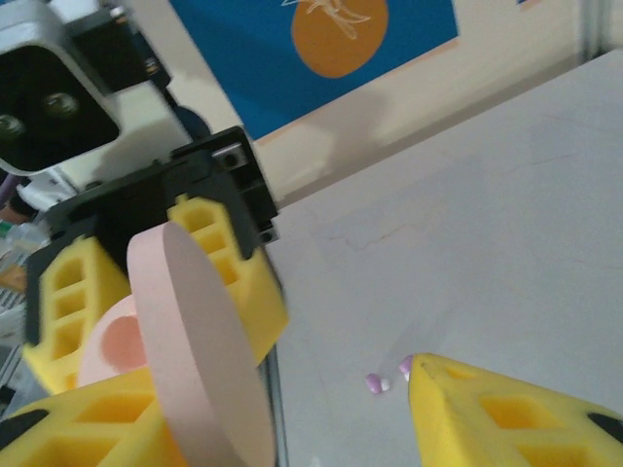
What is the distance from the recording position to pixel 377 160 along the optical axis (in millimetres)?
783

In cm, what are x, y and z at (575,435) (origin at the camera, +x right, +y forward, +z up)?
(4.1, 5.7, -3.1)

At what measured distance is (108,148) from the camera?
0.156 meters

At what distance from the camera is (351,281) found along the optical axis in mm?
542

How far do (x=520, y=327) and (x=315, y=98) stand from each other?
0.501 meters

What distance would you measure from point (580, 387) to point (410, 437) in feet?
0.521

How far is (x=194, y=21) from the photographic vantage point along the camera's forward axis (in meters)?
0.593

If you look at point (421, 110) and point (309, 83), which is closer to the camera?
point (309, 83)

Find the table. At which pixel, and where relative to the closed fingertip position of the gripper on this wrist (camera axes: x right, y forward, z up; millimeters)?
[487,244], offset (227, 393, 18)

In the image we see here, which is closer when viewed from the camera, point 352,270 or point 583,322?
point 583,322

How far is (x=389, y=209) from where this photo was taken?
0.617 metres

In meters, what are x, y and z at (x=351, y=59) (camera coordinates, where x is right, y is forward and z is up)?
(0.076, 0.665, 0.301)

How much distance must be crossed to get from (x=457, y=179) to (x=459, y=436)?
1.922ft

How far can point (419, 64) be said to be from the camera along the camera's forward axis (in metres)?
0.688

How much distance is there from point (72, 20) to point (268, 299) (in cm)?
10.9

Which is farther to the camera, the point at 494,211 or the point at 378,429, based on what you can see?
the point at 494,211

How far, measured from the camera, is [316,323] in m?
0.516

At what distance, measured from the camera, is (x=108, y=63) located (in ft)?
0.406
